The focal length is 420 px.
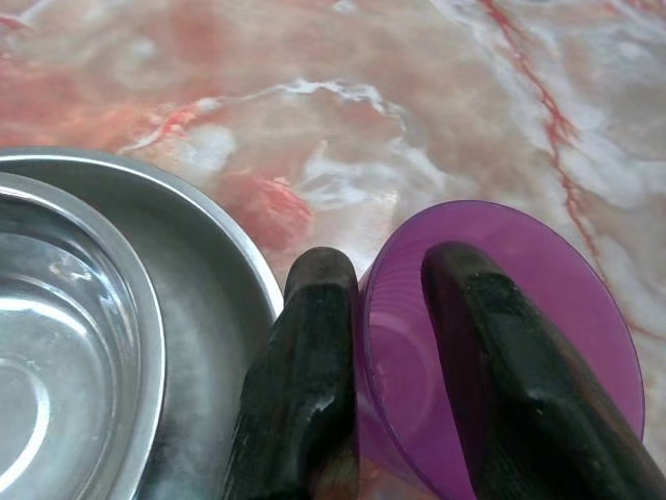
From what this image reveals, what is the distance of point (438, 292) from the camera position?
0.300ft

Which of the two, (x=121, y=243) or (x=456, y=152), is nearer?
(x=121, y=243)

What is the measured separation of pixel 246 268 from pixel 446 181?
128 millimetres

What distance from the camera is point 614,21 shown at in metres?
0.342

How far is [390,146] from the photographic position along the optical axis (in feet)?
0.779

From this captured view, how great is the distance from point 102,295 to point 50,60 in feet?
0.564

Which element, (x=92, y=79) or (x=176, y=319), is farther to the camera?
(x=92, y=79)

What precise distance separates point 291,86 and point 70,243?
0.157 meters

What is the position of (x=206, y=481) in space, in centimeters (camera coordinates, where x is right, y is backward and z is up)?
(-4.2, -14.1, -7.8)

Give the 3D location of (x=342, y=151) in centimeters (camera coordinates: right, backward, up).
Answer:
(0.6, -22.9, 5.3)

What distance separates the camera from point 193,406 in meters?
0.152

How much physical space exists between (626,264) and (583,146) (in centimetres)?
8.5

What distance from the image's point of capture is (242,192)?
8.14 inches

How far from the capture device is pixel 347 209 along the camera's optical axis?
211 millimetres

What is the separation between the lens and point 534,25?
321 millimetres

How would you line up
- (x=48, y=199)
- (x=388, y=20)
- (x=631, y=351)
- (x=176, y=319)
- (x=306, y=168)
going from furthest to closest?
(x=388, y=20), (x=306, y=168), (x=176, y=319), (x=48, y=199), (x=631, y=351)

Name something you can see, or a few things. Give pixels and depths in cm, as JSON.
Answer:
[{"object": "purple cup", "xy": [574, 300], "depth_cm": 12.4}]

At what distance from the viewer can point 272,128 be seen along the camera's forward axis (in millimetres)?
230
